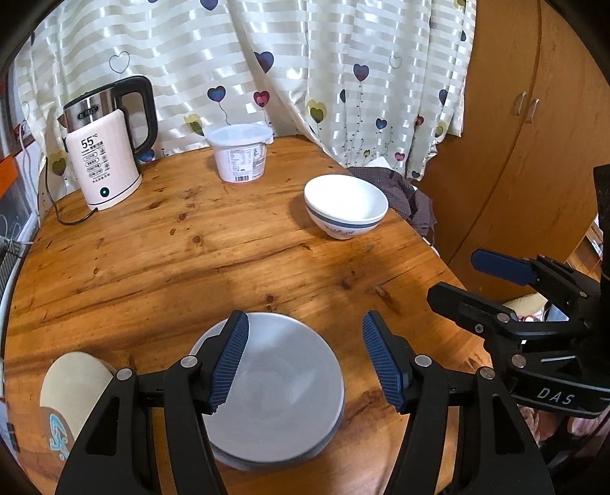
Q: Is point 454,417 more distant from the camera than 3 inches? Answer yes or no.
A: yes
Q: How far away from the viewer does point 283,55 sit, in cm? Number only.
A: 38.8
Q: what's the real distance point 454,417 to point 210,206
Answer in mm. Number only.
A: 448
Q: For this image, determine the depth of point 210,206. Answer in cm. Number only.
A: 35.6
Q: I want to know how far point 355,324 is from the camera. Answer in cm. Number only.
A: 24.2
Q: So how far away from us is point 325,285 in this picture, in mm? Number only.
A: 273
